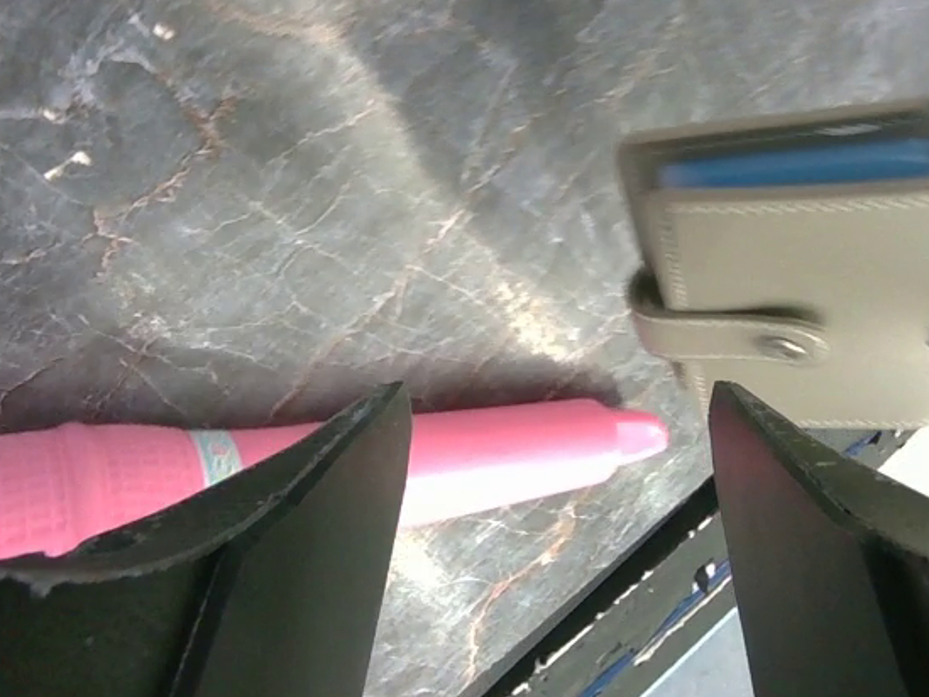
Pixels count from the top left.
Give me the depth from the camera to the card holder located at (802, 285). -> 15.4 centimeters or so.
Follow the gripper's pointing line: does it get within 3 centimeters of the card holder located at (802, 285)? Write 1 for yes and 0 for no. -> 0
